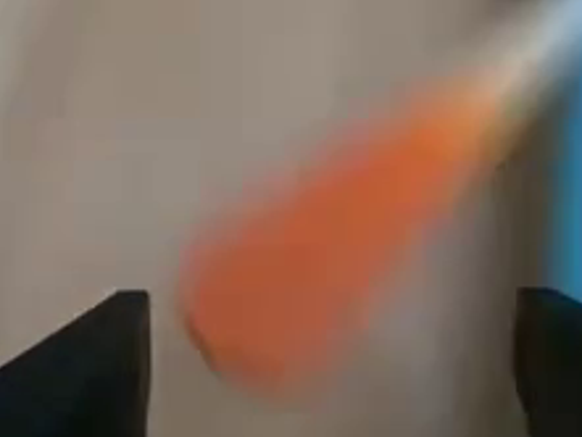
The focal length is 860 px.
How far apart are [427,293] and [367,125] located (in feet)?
0.103

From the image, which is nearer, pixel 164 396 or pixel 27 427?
pixel 27 427

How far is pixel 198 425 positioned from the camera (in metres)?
0.136

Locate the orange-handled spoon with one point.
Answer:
(454, 148)

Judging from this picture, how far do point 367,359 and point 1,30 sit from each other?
0.084 m

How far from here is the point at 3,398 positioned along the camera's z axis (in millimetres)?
73

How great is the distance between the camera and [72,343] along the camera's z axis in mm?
86

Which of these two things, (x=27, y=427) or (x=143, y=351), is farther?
(x=143, y=351)

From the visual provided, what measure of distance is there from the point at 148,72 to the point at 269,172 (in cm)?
2.8

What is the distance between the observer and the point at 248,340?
13.8 cm

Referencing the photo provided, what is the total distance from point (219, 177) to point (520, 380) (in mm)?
63

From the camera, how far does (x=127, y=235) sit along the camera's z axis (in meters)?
0.141

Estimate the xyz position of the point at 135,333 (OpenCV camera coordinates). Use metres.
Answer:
(-0.017, 0.012, 0.093)

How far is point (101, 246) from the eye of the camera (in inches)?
5.51

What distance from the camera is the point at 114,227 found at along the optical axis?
0.141 m

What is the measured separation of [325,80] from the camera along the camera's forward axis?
15.4 cm

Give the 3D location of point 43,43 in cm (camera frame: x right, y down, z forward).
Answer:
(-4.4, -3.1, 14.6)

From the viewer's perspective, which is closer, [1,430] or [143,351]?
[1,430]
